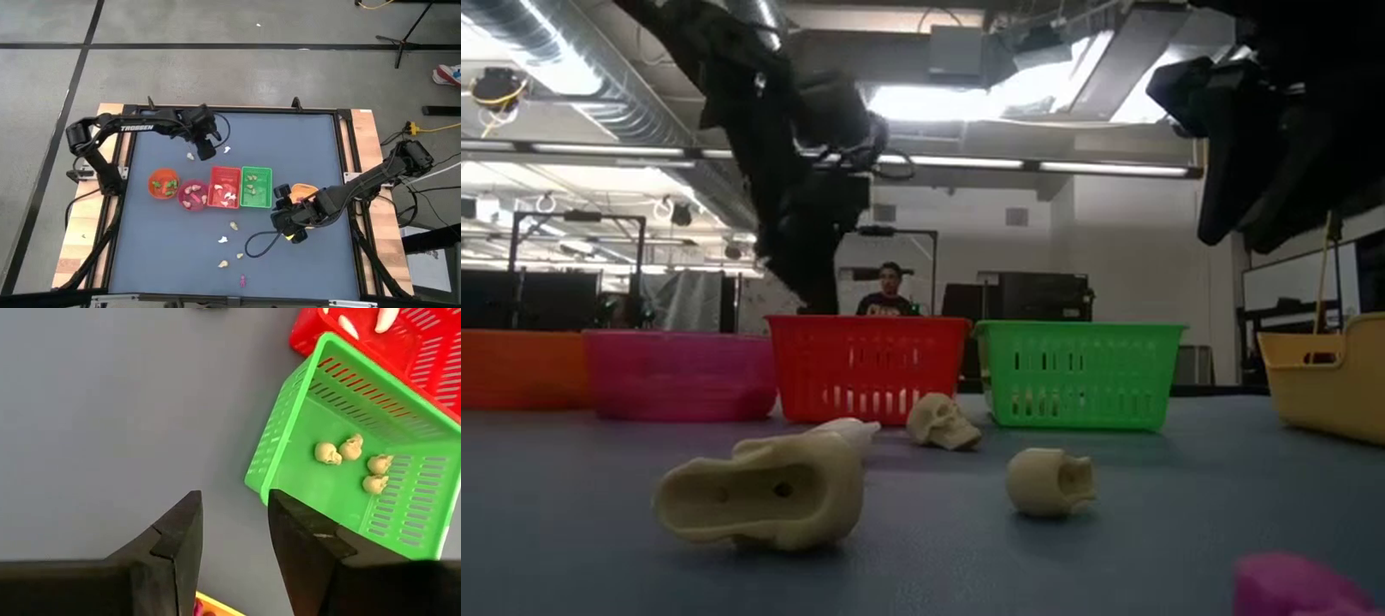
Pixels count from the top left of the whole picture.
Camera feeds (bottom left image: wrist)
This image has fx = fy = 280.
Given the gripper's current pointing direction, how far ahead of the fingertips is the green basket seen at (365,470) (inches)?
about 5.2 inches

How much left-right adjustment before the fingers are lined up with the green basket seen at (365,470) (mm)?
right by 129 millimeters

